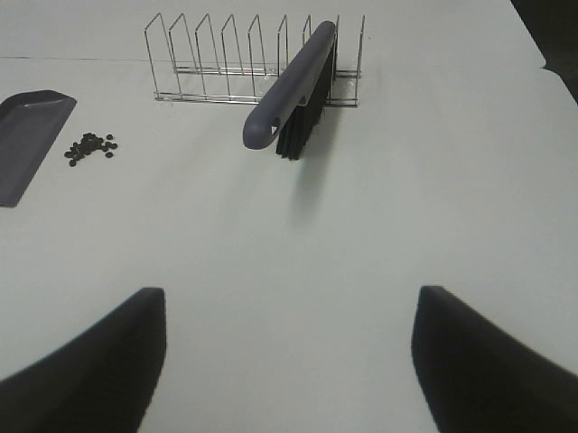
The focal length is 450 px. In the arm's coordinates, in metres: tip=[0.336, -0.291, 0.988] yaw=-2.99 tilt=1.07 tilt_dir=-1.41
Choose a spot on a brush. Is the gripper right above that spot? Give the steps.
Brush: at (293, 86)
Going straight down, the gripper lands: below the image
Offset right in the image ≈ 0.011 m
Offset up in the image ≈ 0.338 m
Image right, in the arm's axes = (cos(yaw), sin(yaw)) = (cos(-2.99), sin(-2.99)) = (-0.989, -0.151)
Image up, in the arm's axes = (-sin(yaw), cos(yaw)) = (0.151, -0.989)
Move = offset right × image right + offset up × image up = 0.011 × (-0.989, -0.151) + 0.338 × (0.151, -0.989) = (0.040, -0.336) m
Goal = tip + move = (0.336, -0.291) + (0.040, -0.336) = (0.376, -0.627) m
Length of the move = √(0.040² + (-0.336)²) = 0.338 m
Lined up (within 0.02 m)? 0.338 ≥ 0.02, so no
